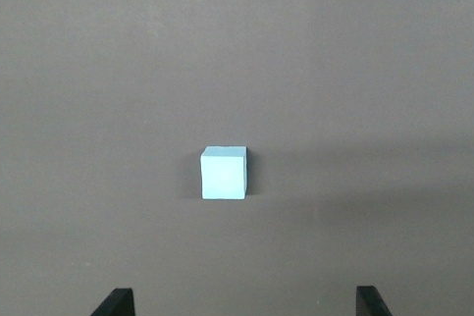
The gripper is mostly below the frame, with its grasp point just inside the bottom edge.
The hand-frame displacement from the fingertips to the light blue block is 5.5 centimeters to the left, 3.8 centimeters up and 35.6 centimeters forward.
